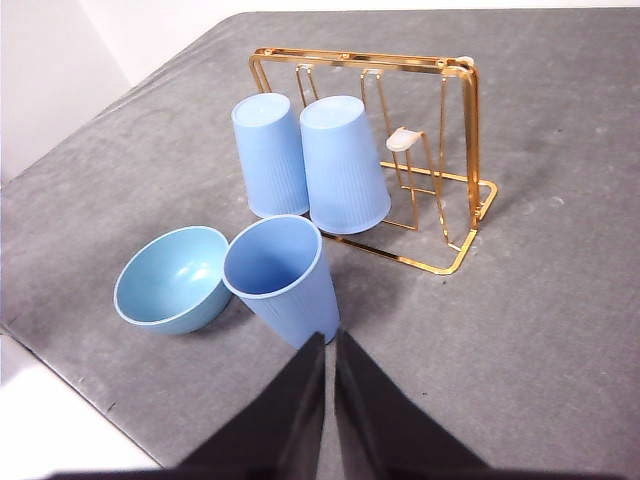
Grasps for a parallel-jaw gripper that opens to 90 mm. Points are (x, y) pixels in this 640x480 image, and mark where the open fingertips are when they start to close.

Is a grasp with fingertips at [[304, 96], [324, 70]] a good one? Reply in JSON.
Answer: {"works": true}

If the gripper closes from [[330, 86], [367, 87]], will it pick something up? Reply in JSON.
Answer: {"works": false, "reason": "too_narrow"}

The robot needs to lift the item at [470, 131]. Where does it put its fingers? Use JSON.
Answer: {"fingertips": [[340, 99], [360, 76]]}

